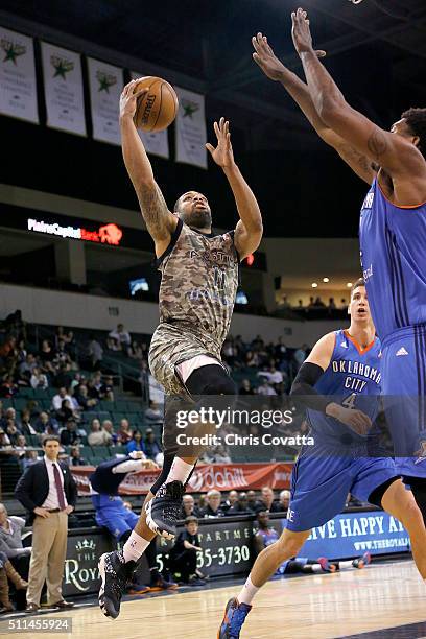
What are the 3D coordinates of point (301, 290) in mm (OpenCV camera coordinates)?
(4133, -1345, 40719)

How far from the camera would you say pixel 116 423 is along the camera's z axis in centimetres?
2089

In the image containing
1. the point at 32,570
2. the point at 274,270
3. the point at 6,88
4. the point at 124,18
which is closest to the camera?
the point at 32,570

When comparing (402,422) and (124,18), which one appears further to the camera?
(124,18)

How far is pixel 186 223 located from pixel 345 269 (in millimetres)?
32079

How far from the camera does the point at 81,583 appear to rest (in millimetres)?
11117

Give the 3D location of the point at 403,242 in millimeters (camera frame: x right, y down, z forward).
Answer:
(807, -325, 3682)

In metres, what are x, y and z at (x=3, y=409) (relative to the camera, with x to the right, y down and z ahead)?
(-4.53, 1.95, 18.80)

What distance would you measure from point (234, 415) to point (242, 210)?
160 cm

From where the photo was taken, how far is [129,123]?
5.15m

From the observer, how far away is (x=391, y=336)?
370cm

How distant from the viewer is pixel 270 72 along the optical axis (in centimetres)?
453

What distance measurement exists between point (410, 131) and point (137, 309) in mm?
25464

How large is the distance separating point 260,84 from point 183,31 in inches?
154

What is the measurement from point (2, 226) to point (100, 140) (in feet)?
17.9

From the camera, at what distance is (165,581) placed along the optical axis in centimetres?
1225

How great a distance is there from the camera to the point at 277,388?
89.0 feet

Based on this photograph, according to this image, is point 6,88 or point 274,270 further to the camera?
point 274,270

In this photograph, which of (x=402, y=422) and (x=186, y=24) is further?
(x=186, y=24)

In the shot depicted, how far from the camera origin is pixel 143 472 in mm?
15531

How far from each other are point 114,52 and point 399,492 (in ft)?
71.0

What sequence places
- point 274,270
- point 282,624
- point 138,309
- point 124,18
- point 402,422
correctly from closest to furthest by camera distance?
point 402,422 → point 282,624 → point 124,18 → point 138,309 → point 274,270

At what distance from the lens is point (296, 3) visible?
2256cm
